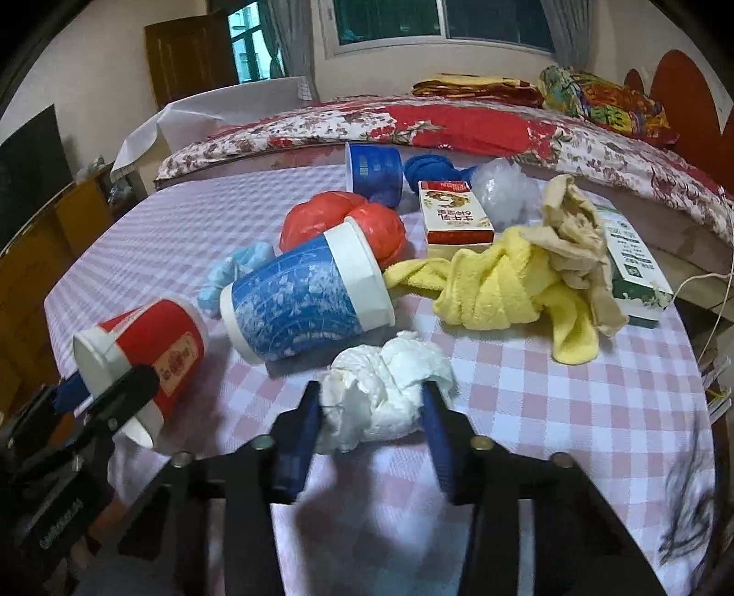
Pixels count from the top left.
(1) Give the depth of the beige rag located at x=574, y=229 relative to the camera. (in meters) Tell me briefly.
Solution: Around 0.102 meters.
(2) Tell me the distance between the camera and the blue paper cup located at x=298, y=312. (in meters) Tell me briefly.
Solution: Close to 0.133 meters.
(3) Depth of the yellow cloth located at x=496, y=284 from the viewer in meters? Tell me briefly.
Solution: Roughly 0.133 meters.
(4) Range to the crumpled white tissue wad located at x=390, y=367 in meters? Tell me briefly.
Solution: About 0.124 meters.
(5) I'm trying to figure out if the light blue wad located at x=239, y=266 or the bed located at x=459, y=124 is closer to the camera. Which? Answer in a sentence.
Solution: The light blue wad is nearer.
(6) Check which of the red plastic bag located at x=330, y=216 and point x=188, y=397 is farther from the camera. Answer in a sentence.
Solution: I'd go with the red plastic bag located at x=330, y=216.
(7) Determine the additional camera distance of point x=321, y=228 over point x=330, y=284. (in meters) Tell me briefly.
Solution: 0.067 meters behind.
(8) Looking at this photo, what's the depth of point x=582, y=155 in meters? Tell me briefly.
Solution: Somewhere near 0.303 meters.
